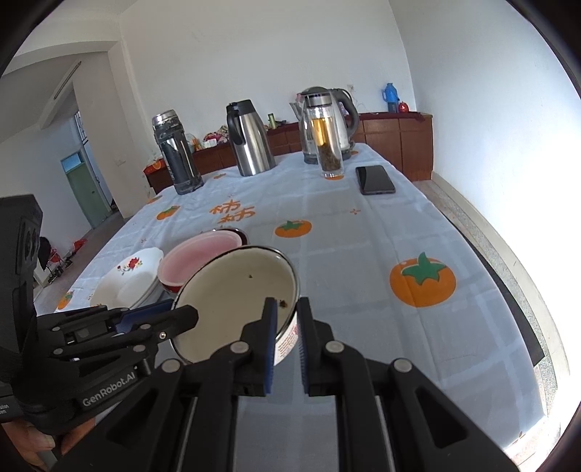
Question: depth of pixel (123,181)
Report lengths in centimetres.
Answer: Approximately 304.3 cm.

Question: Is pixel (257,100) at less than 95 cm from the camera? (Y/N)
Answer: N.

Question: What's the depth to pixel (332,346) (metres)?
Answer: Approximately 0.078 m.

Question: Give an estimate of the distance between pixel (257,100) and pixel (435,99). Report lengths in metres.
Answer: Approximately 2.006 m.

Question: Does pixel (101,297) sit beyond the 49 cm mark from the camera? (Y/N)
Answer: N.

